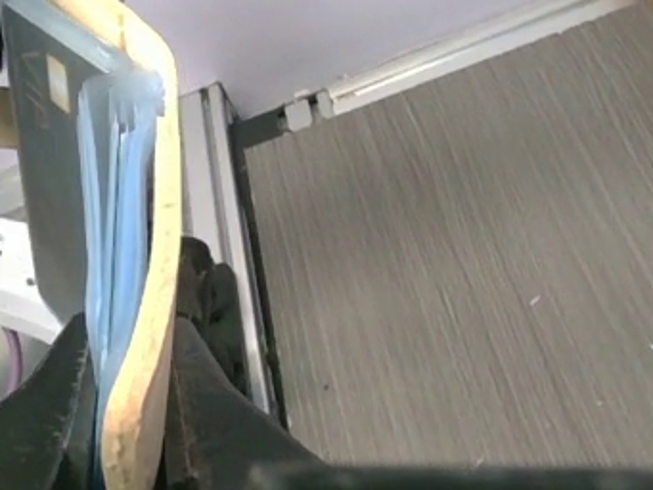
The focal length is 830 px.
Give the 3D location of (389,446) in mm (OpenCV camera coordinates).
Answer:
(35, 122, 521)

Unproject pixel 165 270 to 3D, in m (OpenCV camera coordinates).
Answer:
(-0.021, 0.003, 0.106)

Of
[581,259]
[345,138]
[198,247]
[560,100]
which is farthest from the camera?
[345,138]

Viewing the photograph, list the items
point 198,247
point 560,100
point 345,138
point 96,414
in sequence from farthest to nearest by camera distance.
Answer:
point 345,138, point 560,100, point 198,247, point 96,414

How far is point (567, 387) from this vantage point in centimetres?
51.3

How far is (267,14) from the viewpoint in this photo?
2.372 feet

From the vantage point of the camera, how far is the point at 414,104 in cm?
67.8

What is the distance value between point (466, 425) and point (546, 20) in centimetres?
35.2

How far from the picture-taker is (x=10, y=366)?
0.646m

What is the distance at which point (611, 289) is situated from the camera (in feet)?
1.773

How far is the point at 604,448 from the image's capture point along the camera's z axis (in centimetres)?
48.8

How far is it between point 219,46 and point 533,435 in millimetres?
426

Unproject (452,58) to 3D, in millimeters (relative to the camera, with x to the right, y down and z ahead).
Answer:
(97, -150, 699)

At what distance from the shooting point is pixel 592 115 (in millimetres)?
619

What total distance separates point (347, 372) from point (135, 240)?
456 mm

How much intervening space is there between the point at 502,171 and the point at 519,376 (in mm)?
157

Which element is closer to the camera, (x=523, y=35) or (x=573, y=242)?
(x=573, y=242)

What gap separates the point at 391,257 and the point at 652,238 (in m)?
0.157

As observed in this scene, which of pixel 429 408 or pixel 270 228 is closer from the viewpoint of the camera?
pixel 429 408

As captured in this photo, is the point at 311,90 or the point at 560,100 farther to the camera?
the point at 311,90

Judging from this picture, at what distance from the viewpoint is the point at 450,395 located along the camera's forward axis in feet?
1.734

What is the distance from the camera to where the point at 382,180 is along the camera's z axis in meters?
0.642
